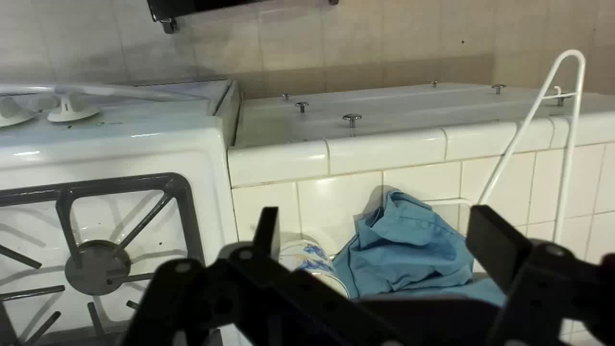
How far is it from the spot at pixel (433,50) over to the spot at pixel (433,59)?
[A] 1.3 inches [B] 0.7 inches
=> A
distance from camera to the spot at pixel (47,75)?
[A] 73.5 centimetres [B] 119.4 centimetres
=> B
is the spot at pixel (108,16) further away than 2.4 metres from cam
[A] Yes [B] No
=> B
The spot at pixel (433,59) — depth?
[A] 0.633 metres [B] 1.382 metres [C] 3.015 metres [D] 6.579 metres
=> B
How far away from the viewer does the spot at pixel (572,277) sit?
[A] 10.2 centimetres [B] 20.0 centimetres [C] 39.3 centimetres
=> A
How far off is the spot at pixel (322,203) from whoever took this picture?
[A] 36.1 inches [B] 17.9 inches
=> B
